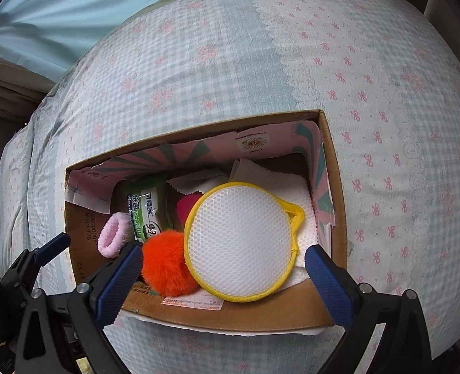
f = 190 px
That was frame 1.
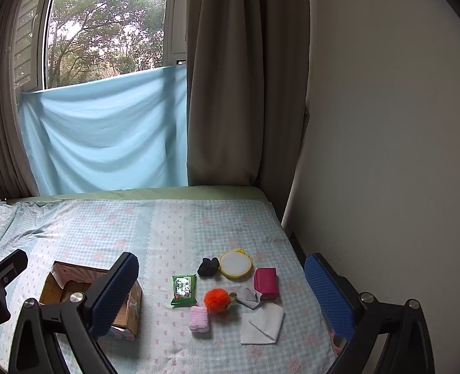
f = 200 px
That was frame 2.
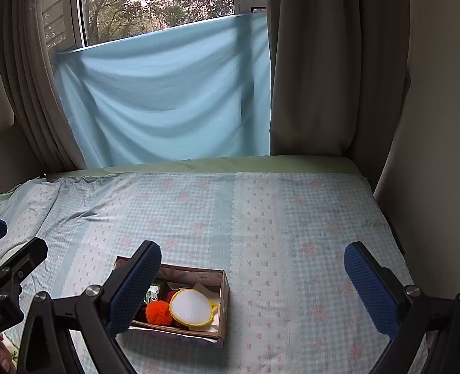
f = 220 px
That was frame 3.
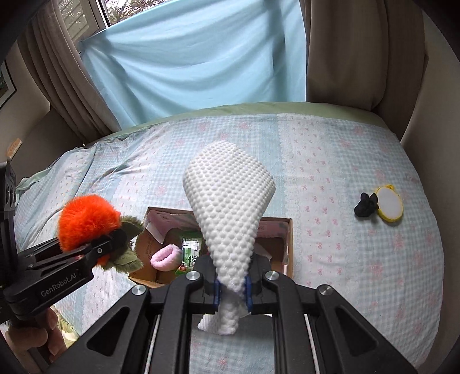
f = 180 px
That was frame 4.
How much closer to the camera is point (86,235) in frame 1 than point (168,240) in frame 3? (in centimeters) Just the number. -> 47.4
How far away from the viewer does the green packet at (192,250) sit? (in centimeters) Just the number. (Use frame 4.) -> 36.8
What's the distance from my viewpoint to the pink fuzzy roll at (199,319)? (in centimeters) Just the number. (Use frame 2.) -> 43.2
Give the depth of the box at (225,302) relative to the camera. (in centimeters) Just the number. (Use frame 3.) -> 47.0
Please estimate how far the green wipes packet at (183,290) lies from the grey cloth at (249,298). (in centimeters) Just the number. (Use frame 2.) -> 20.1
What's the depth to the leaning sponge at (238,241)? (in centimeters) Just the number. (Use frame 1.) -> 16.8
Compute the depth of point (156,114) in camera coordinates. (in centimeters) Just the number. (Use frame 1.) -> 28.3
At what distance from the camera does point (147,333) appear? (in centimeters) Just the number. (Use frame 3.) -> 46.5
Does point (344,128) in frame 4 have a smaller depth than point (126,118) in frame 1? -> No
